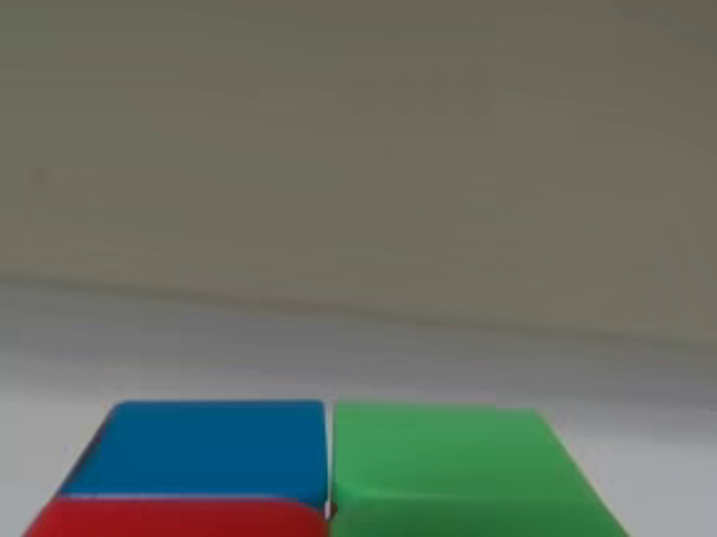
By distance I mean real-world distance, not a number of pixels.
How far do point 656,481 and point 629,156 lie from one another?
0.122 meters

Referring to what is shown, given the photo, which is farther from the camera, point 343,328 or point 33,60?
point 343,328

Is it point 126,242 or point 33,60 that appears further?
point 126,242

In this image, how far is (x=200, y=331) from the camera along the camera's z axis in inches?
11.98

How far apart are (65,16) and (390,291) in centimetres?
15.8

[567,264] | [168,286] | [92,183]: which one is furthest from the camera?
[567,264]

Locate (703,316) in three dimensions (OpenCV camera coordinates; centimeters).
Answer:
(15.3, 2.2, 36.2)

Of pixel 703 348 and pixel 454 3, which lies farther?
pixel 703 348

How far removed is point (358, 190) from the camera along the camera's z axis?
0.305m

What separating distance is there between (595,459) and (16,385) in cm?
20.1

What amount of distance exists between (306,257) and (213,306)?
0.042 metres

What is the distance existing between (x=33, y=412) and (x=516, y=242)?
0.192 m

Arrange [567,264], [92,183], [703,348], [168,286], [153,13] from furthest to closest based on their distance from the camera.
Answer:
1. [703,348]
2. [567,264]
3. [168,286]
4. [92,183]
5. [153,13]

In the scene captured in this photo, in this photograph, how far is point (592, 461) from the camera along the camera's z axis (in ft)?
0.945

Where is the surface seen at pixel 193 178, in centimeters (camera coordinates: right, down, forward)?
(-6.0, -3.2, 29.1)

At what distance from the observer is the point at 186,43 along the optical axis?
0.267 m

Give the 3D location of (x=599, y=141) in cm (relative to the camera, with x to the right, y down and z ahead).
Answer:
(9.1, -4.8, 31.0)

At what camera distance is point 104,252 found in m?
0.301

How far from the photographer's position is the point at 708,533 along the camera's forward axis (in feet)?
0.880

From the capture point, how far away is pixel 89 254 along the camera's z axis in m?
0.301

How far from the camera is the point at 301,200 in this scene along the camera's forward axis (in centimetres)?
30.3

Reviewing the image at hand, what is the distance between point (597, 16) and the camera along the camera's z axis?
285 mm

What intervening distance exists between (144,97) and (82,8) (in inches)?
1.32
